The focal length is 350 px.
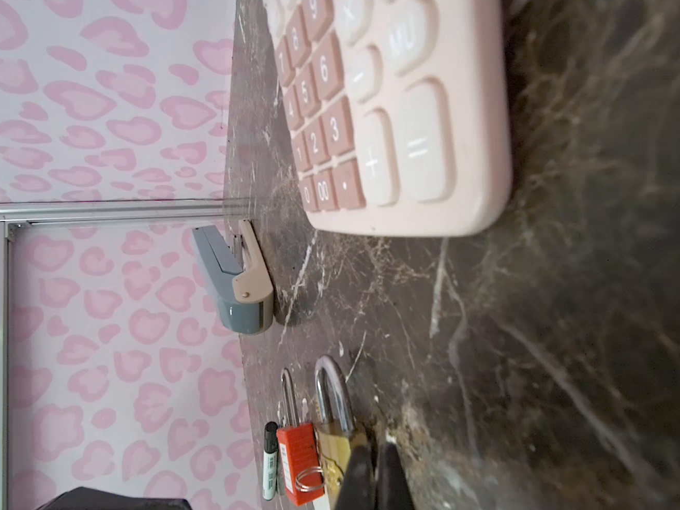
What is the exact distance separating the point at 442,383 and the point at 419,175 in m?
0.060

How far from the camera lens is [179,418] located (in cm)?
72.2

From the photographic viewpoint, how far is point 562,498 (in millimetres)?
67

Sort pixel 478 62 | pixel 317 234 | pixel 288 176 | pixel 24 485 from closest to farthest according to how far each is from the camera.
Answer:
pixel 478 62
pixel 317 234
pixel 288 176
pixel 24 485

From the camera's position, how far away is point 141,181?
0.722 meters

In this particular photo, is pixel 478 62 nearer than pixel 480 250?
Yes

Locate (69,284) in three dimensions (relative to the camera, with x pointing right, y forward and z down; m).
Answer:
(-0.526, 0.734, 0.055)

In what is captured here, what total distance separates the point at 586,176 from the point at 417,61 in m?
0.039

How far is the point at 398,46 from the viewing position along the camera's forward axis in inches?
2.96

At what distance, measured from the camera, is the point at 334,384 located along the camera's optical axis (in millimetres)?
159

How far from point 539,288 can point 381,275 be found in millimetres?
69

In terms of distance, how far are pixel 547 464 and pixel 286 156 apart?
0.224 metres

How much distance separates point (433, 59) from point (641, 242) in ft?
0.158

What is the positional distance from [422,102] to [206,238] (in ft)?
1.183

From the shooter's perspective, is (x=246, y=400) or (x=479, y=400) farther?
(x=246, y=400)

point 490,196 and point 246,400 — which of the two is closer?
point 490,196

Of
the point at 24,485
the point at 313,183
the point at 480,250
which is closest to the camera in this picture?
the point at 480,250

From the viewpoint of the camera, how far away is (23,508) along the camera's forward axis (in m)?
0.618

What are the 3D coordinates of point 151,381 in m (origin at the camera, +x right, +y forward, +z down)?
(-0.373, 0.728, 0.240)

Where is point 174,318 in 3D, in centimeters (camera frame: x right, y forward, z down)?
(-34.9, 77.4, 12.9)

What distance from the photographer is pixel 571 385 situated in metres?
0.063

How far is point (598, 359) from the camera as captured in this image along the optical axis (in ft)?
0.192

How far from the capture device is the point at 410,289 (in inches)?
4.55
